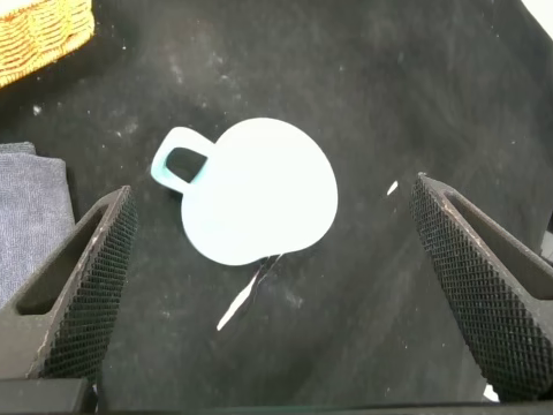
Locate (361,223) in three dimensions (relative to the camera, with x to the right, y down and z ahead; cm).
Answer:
(7.8, 1.4, 35.5)

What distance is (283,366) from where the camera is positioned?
28.0 centimetres

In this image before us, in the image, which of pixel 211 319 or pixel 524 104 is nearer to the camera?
pixel 211 319

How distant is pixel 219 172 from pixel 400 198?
0.812 ft

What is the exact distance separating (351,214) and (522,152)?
1.028ft

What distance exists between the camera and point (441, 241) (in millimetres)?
107

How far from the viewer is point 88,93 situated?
0.872 feet

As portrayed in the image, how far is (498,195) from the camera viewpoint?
46.7 centimetres

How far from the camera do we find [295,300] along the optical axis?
300 mm

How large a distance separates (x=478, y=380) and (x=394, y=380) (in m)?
0.11

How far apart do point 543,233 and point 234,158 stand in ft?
1.52

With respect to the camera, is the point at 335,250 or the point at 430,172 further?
the point at 430,172

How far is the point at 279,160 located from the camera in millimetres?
214

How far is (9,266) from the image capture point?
0.649 feet

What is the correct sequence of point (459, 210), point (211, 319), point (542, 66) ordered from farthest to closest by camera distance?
point (542, 66) > point (211, 319) > point (459, 210)

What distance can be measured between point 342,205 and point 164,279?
176 mm

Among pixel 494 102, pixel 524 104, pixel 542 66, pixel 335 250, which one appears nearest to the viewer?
pixel 335 250

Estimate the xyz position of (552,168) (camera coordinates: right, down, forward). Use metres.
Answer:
(0.376, -0.053, 0.542)

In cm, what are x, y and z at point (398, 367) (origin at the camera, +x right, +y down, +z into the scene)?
(10.3, 13.7, 32.9)

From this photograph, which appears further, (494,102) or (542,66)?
(542,66)

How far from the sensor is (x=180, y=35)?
1.044ft

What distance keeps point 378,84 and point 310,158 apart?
0.24 metres

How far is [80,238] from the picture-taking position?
90mm
